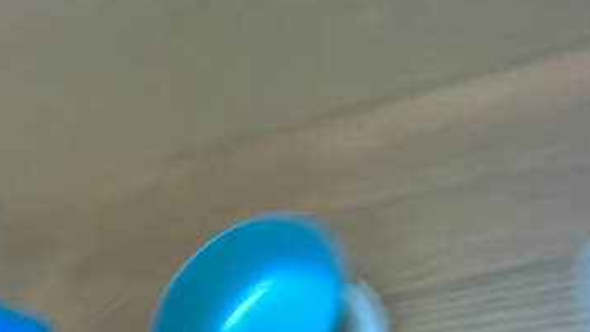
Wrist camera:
Q1. When you look at this photo, can you tell me which of the two, the point at [197, 166] or the point at [422, 60], is positioned farther away from the camera that took it?
A1. The point at [197, 166].

Q2. Of the point at [265, 224] and the point at [17, 47], which lies nearer to the camera?
A2. The point at [265, 224].

Q3. Depth check: is the point at [475, 246] in front of the point at [40, 37] from the camera's point of view? True or false?
A3. True.

Q4. What is the distance between the camera and the point at [60, 247]?
A4. 79.2 cm.

